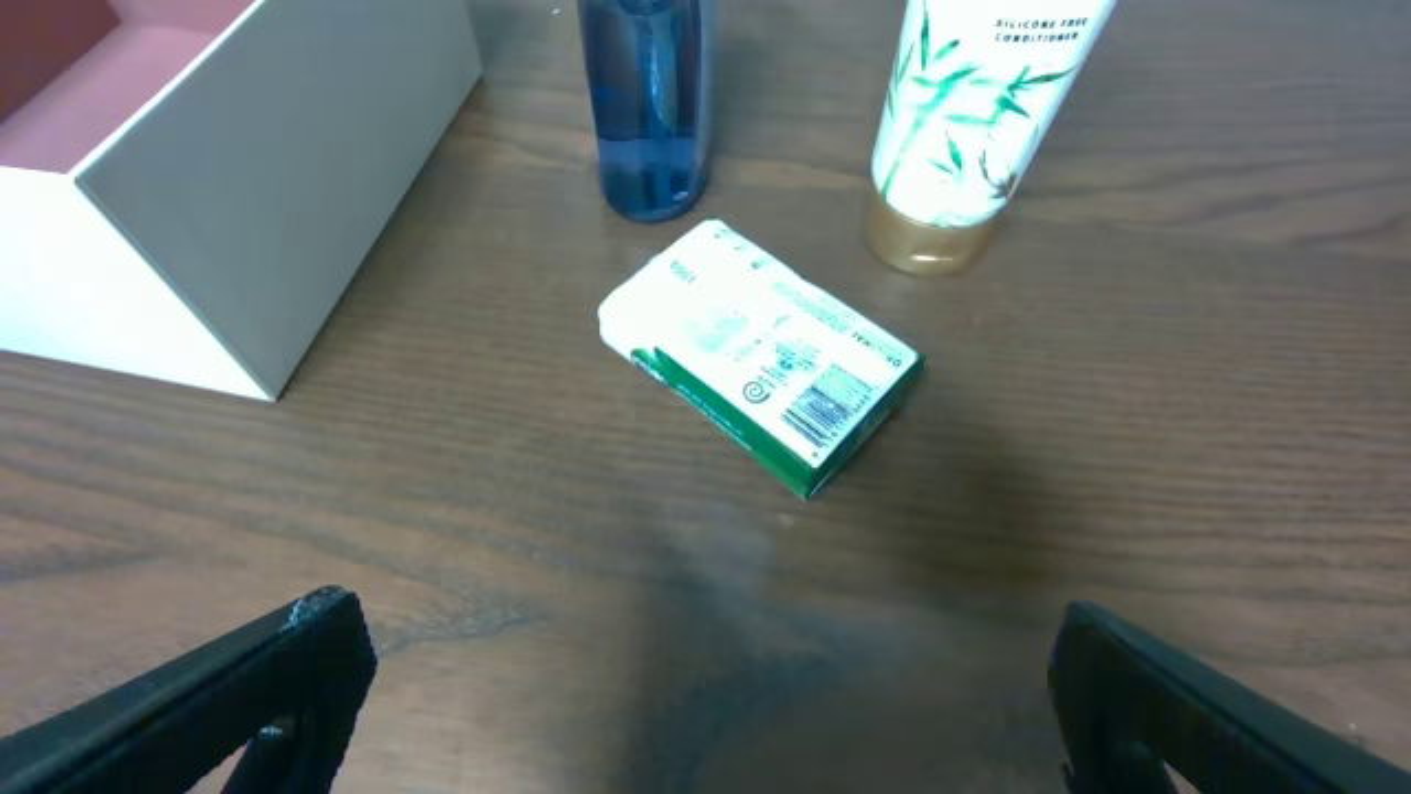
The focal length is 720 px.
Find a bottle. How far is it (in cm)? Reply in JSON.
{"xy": [993, 56], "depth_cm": 19.4}
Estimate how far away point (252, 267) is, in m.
0.21
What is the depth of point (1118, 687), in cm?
8.3
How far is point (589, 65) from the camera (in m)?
0.24
